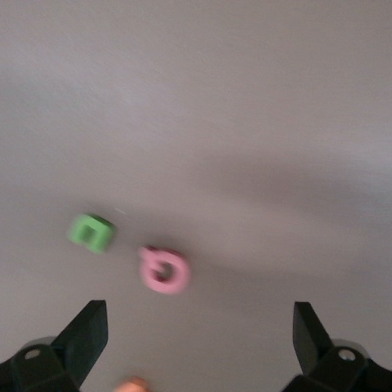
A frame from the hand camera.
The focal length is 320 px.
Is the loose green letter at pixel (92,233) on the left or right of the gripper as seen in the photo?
left
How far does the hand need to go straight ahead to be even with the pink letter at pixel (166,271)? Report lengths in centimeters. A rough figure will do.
8 cm
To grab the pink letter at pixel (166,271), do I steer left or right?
left
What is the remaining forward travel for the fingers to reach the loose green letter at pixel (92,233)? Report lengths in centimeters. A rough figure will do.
8 cm
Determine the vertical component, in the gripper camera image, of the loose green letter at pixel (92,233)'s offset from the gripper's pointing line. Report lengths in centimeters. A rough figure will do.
3 cm up
